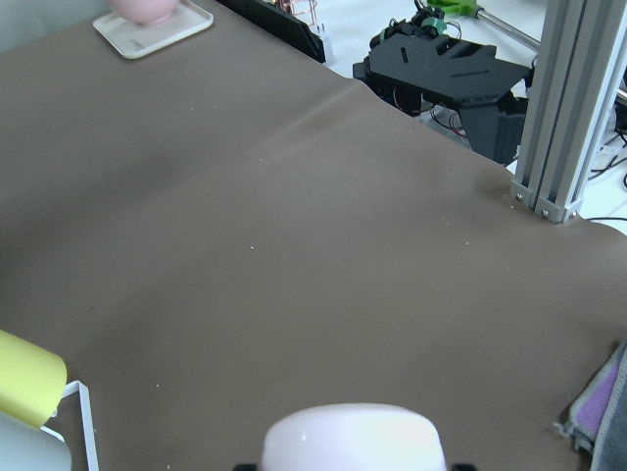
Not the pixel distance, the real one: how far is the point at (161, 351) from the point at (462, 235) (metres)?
0.338 m

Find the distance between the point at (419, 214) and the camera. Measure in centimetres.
52.1 cm

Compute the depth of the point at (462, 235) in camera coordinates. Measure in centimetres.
49.0 cm

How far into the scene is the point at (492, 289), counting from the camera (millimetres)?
438 mm

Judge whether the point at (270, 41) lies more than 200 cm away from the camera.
no

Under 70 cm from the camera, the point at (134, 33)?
no

